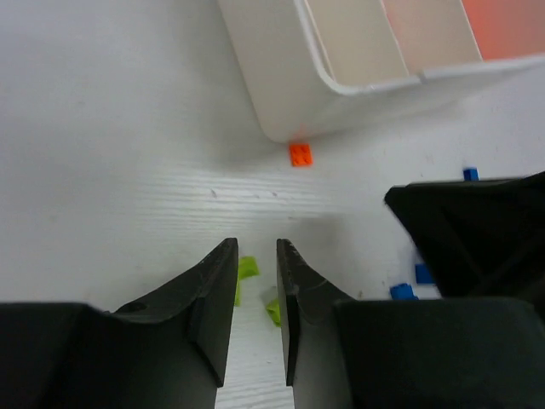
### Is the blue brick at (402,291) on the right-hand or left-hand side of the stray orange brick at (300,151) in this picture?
right

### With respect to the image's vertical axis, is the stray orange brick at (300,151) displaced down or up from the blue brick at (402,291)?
up

